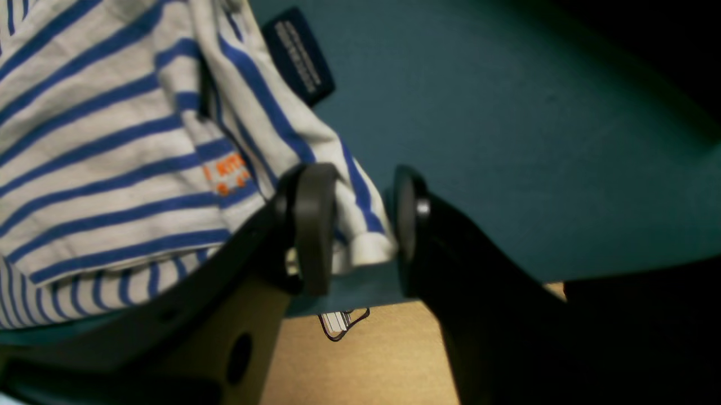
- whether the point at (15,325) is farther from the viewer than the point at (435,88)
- yes
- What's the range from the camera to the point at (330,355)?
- 1076 mm
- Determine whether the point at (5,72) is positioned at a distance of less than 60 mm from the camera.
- no
